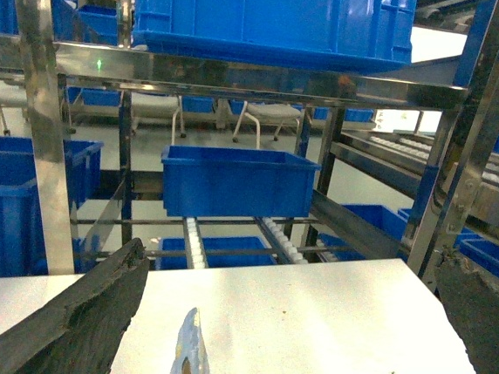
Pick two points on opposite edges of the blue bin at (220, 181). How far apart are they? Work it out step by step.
Actual span: about 45.3 cm
Opposite edges: (163, 180), (312, 185)
Apparent span = sqrt((312 - 163)^2 + (185 - 180)^2) = 149 px
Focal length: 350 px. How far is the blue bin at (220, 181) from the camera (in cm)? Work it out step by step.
Depth = focal length * actual span / apparent span = 350 * 45.3 / 149 = 106.4 cm
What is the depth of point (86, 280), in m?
0.078
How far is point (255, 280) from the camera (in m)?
0.593
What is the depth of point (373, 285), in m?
0.622
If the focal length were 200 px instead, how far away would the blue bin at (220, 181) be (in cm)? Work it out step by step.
Depth = focal length * actual span / apparent span = 200 * 45.3 / 149 = 60.8 cm
